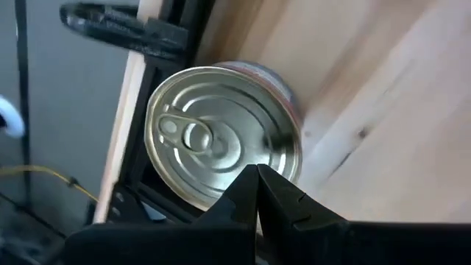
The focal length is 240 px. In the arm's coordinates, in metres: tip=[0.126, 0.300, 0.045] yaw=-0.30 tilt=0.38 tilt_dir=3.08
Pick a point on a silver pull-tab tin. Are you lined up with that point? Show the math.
Silver pull-tab tin: at (220, 136)
Where the gripper would land: (268, 157)
Gap right in the image ≈ -0.026 m
Gap up in the image ≈ 0.009 m
Image right, in the arm's axes = (cos(yaw), sin(yaw)) = (cos(-0.30), sin(-0.30)) = (0.955, -0.296)
Image up, in the arm's axes = (-sin(yaw), cos(yaw)) = (0.296, 0.955)
Move = gap right × image right + gap up × image up = -0.026 × (0.955, -0.296) + 0.009 × (0.296, 0.955) = (-0.022, 0.016) m
New position = tip + move = (0.126, 0.300) + (-0.022, 0.016) = (0.104, 0.316) m
Length of the move = √((-0.022)² + 0.016²) = 0.027 m
Lined up (within 0.02 m)? 0.027 ≥ 0.02, so no
